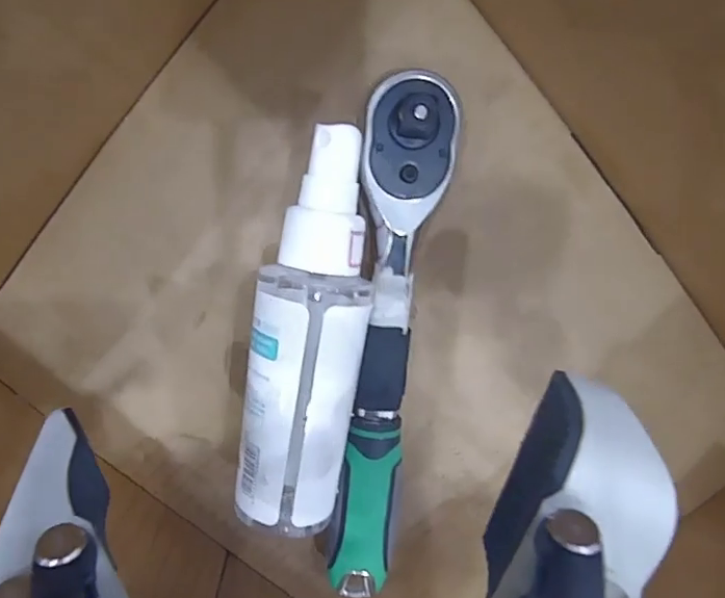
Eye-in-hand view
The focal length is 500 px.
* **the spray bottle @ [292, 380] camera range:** 16.2 cm
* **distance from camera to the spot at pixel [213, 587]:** 19.6 cm
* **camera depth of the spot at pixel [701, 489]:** 22.7 cm
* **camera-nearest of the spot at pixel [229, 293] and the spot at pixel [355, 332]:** The spot at pixel [355, 332]
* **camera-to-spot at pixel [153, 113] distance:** 18.1 cm
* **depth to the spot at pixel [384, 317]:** 18.6 cm
